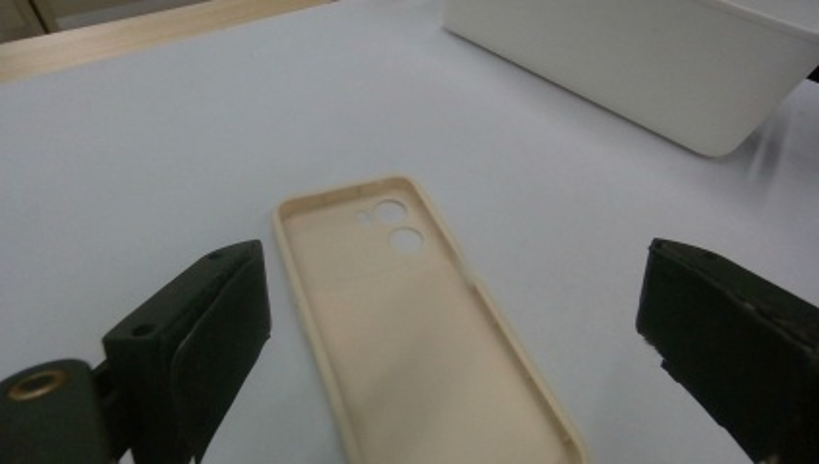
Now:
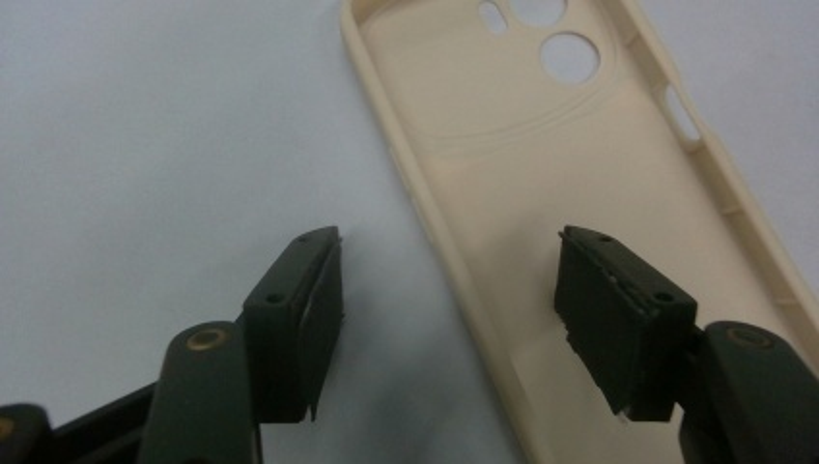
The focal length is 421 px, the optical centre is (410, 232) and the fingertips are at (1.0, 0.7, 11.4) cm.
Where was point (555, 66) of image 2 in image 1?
[397, 245]
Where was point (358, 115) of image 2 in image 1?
[273, 267]
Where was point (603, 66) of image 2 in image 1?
[425, 245]
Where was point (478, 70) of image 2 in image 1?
[351, 245]
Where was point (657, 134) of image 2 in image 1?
[454, 281]
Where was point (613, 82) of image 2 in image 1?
[430, 253]
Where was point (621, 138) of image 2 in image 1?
[431, 283]
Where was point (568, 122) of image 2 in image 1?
[401, 274]
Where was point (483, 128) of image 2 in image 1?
[350, 276]
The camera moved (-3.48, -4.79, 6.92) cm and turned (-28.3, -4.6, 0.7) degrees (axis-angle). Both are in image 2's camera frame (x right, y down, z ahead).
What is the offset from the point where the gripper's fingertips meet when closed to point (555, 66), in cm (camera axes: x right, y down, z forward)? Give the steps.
In image 1: (397, 245)
Lens distortion: small
Without the rotation = (397, 245) rotated by (28.3, 4.6, -0.7) degrees = (431, 22)
Shift in x = 431 - 555 = -124 px
Pixels from centre = 431 - 410 = 21 px
Depth = (focal length * move right - pixels from centre * move ahead) / shift = (421 * (-3.48) - 21 * 6.92) / (-124) = (-1465.08 - 145.32) / (-124) = -1610.4 / (-124) = 13.0 cm
Right of the camera = (x - centre x) * depth / focal length = (555 - 410) * 13.0 / 421 = 4.5 cm
Down from the camera = (y - centre y) * depth / focal length = (66 - 232) * 13.0 / 421 = -5.1 cm
From the fingertips = (right, down, depth) - fingertips = (4.5, -5.1, 13.0) - (1.0, 0.7, 11.4) = (3.5, -5.8, 1.6) cm
Would closing now pinch that exact spot? no
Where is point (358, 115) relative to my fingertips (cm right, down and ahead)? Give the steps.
In image 1: (273, 267)
Lens distortion: small
Without the rotation = (273, 267) rotated by (28.3, 4.6, -0.7) degrees = (299, 52)
Shift in y = 52 - 115 = -63 px
Pixels from centre = 52 - 232 = -180 px
Depth = (focal length * move down - pixels from centre * move ahead) / shift = (421 * (-4.79) - (-180) * 6.92) / (-63) = (-2016.59 - (-1245.6)) / (-63) = -770.99 / (-63) = 12.2 cm
Right of the camera = (x - centre x) * depth / focal length = (358 - 410) * 12.2 / 421 = -1.5 cm
Down from the camera = (y - centre y) * depth / focal length = (115 - 232) * 12.2 / 421 = -3.4 cm
From the fingertips = (right, down, depth) - fingertips = (-1.5, -3.4, 12.2) - (1.0, 0.7, 11.4) = (-2.5, -4.1, 0.8) cm
Would closing now pinch that exact spot? no
